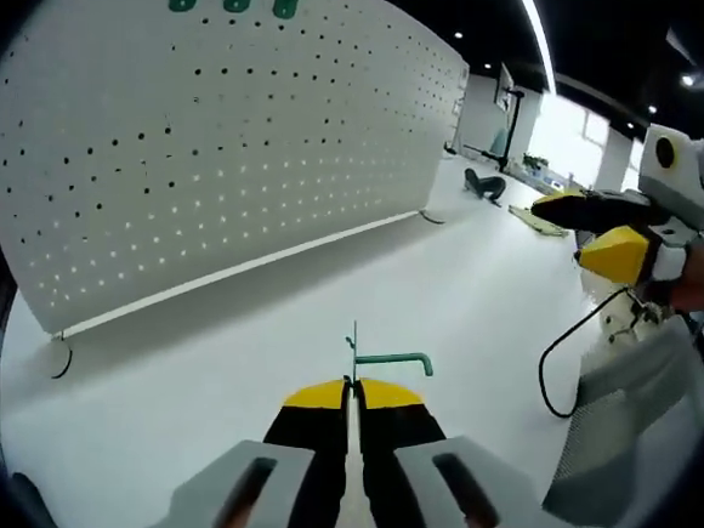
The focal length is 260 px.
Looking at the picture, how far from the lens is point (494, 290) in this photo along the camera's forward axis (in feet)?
1.167

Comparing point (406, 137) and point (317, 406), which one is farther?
point (406, 137)

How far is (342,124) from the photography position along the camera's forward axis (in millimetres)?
288

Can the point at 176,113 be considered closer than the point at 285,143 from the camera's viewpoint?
Yes

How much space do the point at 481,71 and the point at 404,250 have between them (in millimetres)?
6018

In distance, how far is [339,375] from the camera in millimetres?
212

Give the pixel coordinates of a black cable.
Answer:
(540,370)

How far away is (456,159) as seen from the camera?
1.539 metres

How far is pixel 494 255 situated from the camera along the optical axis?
1.493ft

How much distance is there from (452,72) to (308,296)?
481 millimetres

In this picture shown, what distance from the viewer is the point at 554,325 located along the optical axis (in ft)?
0.999

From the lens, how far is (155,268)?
8.38 inches

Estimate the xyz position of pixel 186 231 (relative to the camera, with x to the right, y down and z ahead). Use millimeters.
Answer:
(-169, -33, 222)

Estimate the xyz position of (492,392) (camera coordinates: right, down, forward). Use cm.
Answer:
(14.4, 13.2, 21.0)

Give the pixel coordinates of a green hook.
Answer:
[386,359]

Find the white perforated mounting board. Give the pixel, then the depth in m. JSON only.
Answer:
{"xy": [219, 120], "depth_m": 0.186}

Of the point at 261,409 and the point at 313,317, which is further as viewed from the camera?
the point at 313,317

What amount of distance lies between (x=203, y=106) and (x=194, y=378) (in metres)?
0.239

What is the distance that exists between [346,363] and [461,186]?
2.839 ft

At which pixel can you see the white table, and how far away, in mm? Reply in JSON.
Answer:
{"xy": [461, 290], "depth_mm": 344}

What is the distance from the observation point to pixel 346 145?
0.312 m
